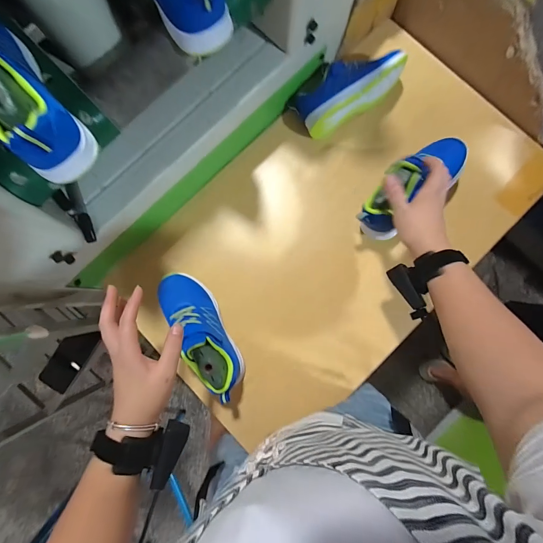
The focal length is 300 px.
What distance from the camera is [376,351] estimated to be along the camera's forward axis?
22.17 inches

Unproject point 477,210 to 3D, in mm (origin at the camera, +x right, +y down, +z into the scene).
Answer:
(393, -118, 575)

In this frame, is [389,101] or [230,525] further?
[389,101]

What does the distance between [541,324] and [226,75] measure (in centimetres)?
176.1

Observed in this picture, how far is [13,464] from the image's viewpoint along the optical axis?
1263mm

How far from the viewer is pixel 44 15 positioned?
1.099 ft

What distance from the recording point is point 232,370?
491 mm

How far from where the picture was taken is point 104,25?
0.38 meters

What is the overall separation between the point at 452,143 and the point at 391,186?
8.06 inches

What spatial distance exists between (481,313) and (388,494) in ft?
0.87

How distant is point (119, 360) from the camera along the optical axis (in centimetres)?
35.6

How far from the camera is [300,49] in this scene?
1.537 ft

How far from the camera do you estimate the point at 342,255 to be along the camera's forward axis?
1.915 ft

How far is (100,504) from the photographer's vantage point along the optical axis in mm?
318

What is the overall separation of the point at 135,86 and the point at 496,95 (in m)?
0.66

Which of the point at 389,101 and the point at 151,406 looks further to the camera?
the point at 389,101

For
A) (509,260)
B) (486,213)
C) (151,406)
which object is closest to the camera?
(151,406)

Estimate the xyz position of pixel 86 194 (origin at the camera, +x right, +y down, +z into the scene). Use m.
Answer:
(-0.282, -0.118, 0.444)

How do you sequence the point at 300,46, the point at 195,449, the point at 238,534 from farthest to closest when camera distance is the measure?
1. the point at 195,449
2. the point at 300,46
3. the point at 238,534

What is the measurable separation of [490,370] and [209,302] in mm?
409

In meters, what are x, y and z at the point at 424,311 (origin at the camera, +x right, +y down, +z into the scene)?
(0.226, 0.058, 0.452)

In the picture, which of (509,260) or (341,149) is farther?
(509,260)

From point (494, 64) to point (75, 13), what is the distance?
27.27 inches
